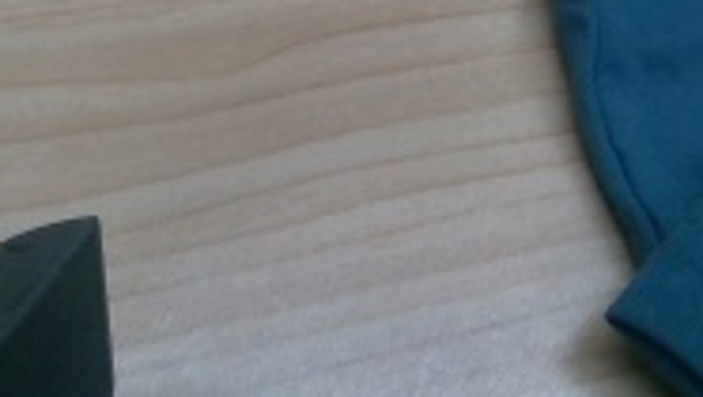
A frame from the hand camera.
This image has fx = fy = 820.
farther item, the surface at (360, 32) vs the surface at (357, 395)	surface at (360, 32)
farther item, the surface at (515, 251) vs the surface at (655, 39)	surface at (655, 39)
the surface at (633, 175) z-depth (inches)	5.7
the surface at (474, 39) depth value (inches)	6.5
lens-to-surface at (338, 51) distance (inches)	6.3
